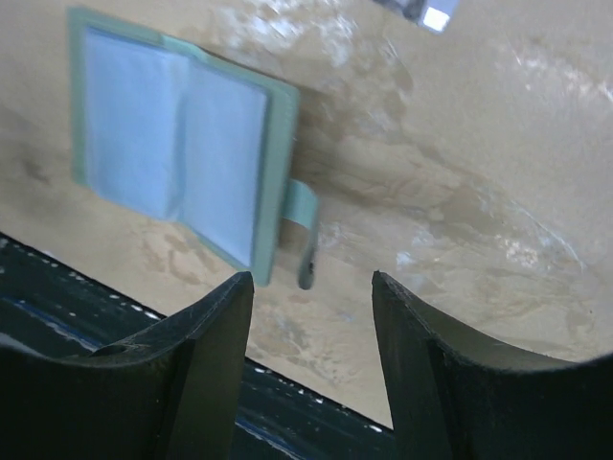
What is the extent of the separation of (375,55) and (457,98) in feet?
0.134

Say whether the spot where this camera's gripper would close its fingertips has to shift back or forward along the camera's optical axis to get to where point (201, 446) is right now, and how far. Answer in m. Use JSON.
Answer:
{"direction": "back", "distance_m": 0.064}

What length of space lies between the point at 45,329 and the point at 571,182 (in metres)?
0.398

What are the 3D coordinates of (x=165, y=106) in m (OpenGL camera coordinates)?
(-0.078, 0.067, -0.195)

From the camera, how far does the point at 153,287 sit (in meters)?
0.273

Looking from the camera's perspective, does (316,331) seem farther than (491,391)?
Yes

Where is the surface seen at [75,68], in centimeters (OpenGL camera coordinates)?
(-14.1, 9.9, -22.0)

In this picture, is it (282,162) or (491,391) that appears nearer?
(491,391)

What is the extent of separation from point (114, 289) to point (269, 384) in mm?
140

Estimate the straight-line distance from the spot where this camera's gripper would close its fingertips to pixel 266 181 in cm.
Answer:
5.2

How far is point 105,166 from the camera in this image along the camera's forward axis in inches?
8.84

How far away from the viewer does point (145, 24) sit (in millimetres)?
196

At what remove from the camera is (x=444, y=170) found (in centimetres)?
17.8

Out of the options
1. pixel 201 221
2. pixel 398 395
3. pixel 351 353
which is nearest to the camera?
pixel 398 395

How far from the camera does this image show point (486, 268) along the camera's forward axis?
19.1cm

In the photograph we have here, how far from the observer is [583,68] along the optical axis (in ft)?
0.482

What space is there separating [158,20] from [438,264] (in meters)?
0.193

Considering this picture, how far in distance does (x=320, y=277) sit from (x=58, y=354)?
0.882ft

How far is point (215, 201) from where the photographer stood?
0.200m

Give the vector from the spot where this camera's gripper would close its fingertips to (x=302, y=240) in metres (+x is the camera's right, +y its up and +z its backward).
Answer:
(-0.005, 0.015, -0.069)

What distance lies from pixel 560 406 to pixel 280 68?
18.0cm

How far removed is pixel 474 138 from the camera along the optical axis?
16.9cm

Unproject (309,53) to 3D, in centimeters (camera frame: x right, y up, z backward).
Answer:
(-0.2, 8.6, -17.7)

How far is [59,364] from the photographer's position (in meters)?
0.042

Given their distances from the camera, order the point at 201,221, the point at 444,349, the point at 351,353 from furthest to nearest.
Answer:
the point at 351,353
the point at 201,221
the point at 444,349

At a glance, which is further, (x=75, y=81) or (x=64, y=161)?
(x=64, y=161)

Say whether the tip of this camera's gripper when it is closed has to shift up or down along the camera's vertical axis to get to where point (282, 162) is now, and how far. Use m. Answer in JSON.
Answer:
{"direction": "up", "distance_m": 0.050}
